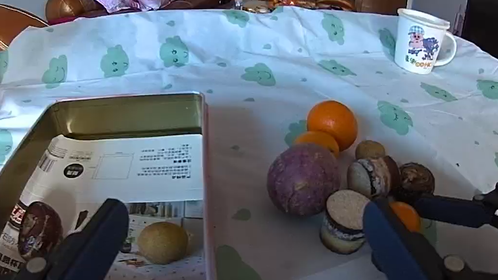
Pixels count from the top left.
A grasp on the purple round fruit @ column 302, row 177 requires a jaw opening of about 1.6 in.
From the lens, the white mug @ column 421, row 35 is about 16.1 in away.
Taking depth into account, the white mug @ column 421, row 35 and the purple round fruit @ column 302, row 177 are 15.2 in apart.
